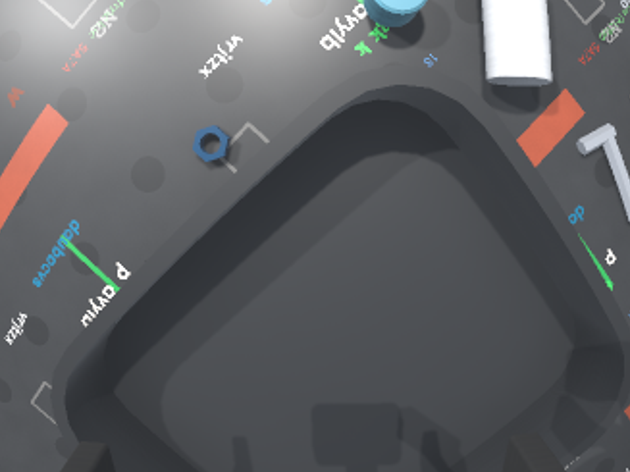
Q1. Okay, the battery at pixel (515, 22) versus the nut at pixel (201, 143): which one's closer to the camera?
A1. The battery

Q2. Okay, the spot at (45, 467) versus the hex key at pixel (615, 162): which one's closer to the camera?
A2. The hex key at pixel (615, 162)

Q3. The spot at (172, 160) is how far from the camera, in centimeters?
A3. 23.2 cm

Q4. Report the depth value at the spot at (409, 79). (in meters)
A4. 0.173 m

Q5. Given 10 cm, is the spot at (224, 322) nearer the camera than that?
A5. No

